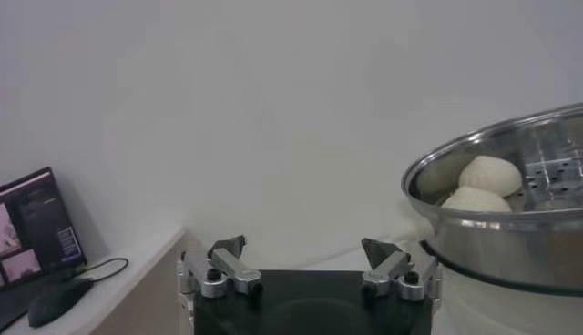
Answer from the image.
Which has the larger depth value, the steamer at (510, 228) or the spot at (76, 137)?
The spot at (76, 137) is the more distant one.

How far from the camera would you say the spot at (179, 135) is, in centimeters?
Its depth is about 71.7 cm.

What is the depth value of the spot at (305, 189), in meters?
Maybe 0.705 m.

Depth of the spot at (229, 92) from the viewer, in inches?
Approximately 27.1 in.

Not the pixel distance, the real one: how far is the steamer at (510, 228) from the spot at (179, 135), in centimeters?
About 66.4 cm.

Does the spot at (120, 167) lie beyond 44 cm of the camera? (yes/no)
yes

